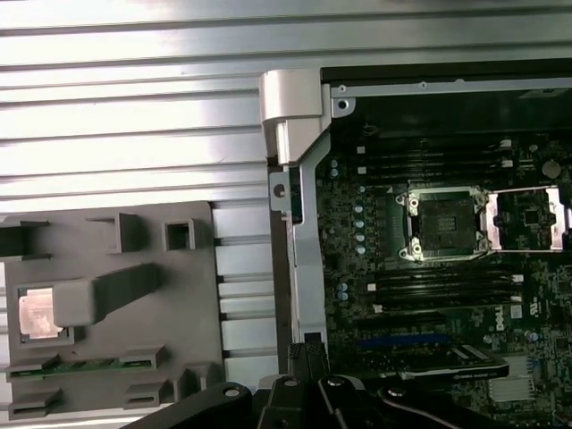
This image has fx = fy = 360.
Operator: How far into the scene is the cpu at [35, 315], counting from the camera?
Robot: approximately 34.9 centimeters
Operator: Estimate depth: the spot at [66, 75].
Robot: approximately 37.9 centimeters
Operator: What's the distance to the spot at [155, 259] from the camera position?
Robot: approximately 37.1 centimeters
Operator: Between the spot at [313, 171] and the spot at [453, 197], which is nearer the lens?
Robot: the spot at [313, 171]
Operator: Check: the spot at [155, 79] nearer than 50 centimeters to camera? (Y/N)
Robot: Y
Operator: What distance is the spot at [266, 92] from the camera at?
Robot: approximately 21.6 centimeters
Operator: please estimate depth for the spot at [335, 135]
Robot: approximately 34.4 centimeters
